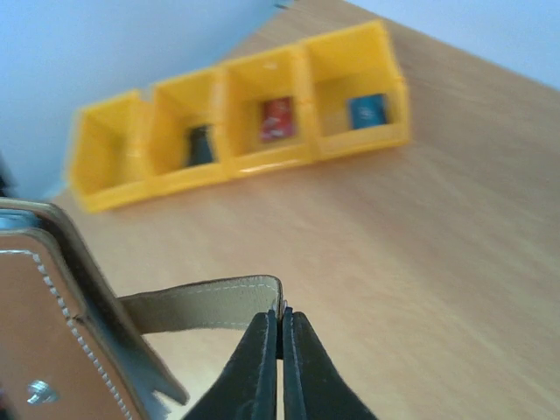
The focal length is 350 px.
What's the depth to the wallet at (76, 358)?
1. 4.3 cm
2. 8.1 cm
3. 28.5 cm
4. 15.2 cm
2. 8.1 cm
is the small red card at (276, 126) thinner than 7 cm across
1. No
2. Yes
2. Yes
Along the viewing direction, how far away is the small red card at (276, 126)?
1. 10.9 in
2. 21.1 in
2. 21.1 in
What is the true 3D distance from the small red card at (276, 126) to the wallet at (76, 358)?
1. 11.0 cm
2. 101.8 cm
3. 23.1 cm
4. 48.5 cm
4. 48.5 cm
